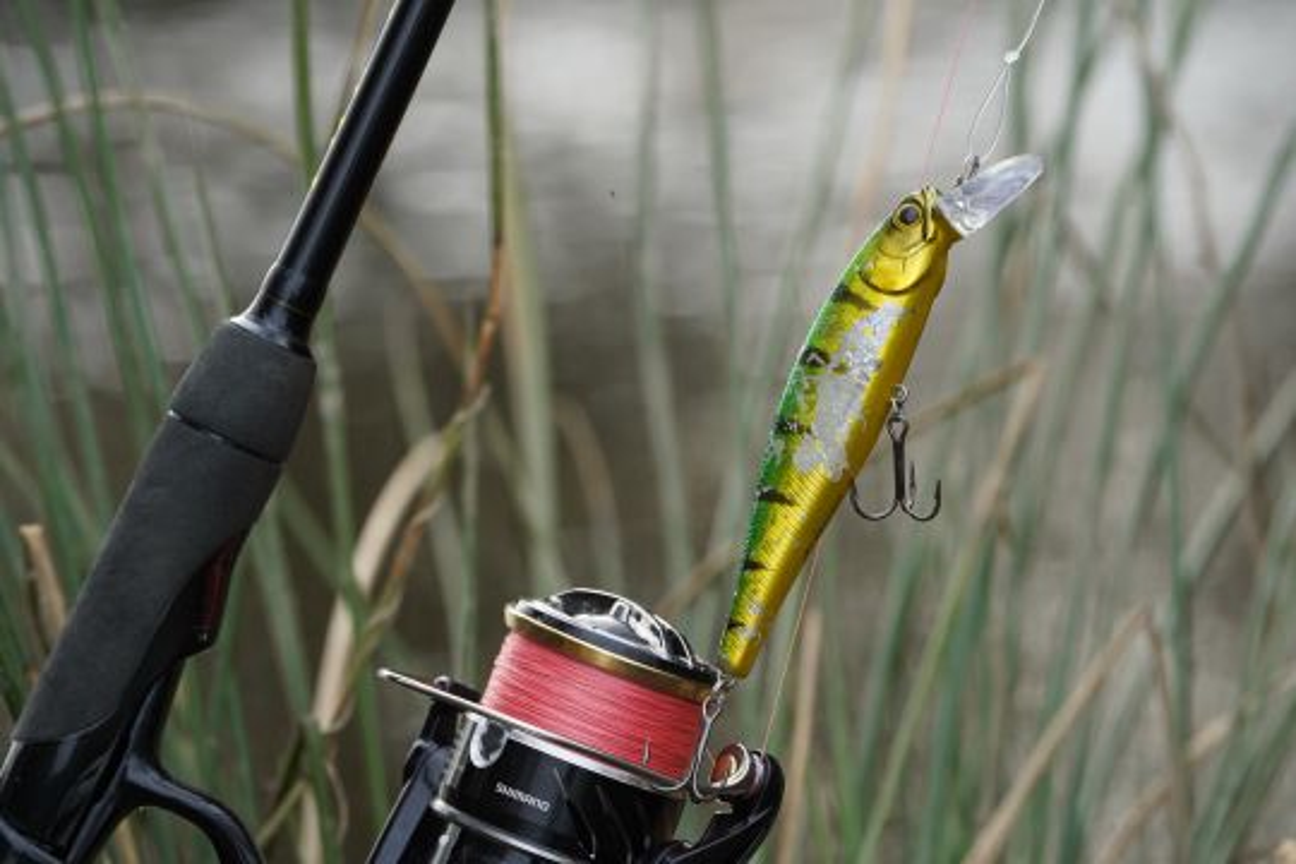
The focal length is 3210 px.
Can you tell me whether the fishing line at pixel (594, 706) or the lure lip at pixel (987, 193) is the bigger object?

the fishing line

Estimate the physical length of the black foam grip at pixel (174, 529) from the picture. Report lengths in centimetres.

8.9 centimetres

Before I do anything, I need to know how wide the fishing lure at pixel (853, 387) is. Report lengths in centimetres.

2.0 centimetres

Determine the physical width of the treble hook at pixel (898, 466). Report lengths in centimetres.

1.7 centimetres

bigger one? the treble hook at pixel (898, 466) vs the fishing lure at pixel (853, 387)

the fishing lure

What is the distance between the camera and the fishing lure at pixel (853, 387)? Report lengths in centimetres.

62.4 centimetres

